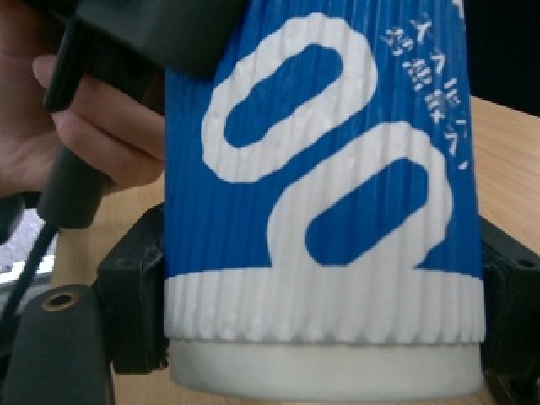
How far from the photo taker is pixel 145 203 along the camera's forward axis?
0.318 metres

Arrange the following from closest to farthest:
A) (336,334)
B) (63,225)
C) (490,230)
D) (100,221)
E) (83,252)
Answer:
(336,334) → (490,230) → (63,225) → (83,252) → (100,221)

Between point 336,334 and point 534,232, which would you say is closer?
point 336,334

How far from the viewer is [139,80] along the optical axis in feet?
0.472

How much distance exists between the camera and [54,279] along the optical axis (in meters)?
0.241

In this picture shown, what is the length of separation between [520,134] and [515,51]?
1056 millimetres

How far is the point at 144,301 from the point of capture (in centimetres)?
6.7

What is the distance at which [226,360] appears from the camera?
0.056 metres

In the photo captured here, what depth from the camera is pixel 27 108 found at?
15.8cm

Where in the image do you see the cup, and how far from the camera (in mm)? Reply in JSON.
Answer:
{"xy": [323, 210], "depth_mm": 55}

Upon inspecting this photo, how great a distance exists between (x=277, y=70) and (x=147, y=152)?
0.102 meters

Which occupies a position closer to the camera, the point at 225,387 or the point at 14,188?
the point at 225,387

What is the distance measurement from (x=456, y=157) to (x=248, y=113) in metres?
0.035

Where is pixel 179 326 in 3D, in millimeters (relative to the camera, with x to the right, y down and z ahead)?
(-15, 21, 61)

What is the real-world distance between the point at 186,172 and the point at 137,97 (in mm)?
95

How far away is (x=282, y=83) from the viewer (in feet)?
0.196

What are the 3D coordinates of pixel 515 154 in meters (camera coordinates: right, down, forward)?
(0.271, -0.053, 0.398)

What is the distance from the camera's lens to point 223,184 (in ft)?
0.198
